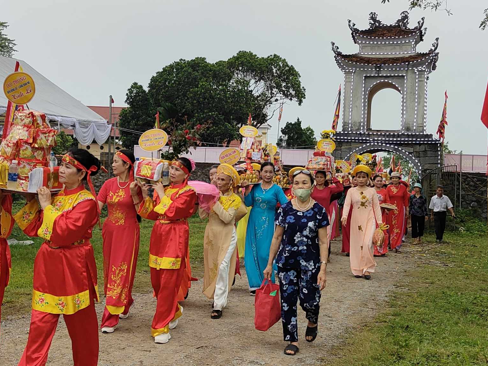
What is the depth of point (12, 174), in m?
3.371
